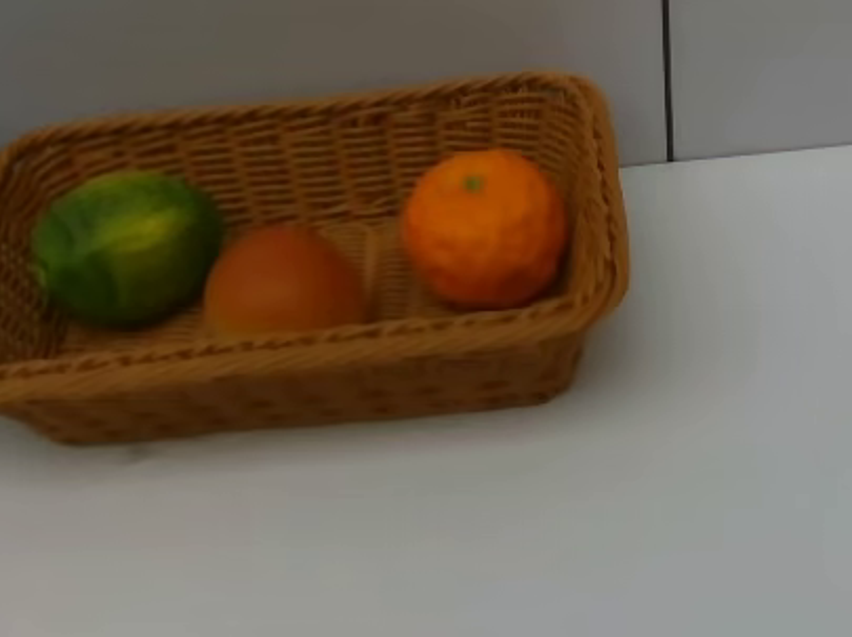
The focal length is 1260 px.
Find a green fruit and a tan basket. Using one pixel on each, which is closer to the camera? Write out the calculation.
Green fruit: pixel (123, 244), depth ≈ 57.1 cm
Tan basket: pixel (329, 165), depth ≈ 65.8 cm
Depths: 57.1 < 65.8
Closer: green fruit
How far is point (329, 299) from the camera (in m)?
0.556
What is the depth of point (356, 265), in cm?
64.5
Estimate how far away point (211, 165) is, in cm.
64.8
